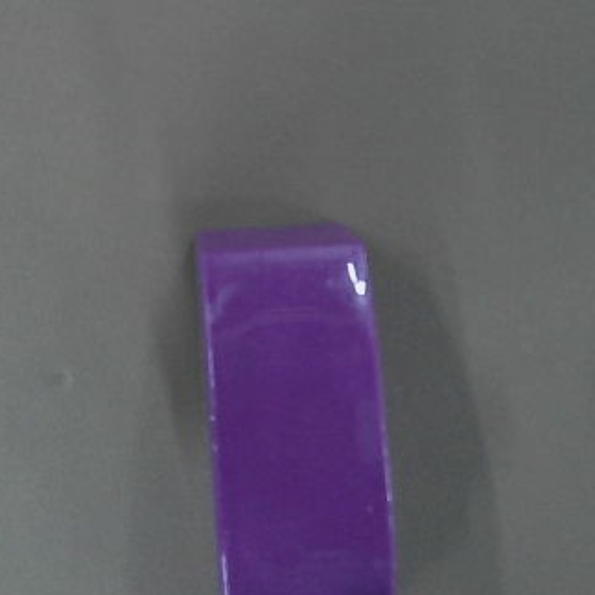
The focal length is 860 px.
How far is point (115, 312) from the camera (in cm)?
18.1
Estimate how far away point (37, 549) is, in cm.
18.8
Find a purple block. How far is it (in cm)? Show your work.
Pixel: (299, 441)
Edge pixels: (212, 438), (384, 426)
Apparent size = sqrt((384 - 212)**2 + (438 - 426)**2) = 172 px
Actual size ~ 3.0 cm
Depth = focal length * actual size / apparent size = 860 * 3.0 / 172 = 15.0 cm
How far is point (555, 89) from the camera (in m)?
0.180
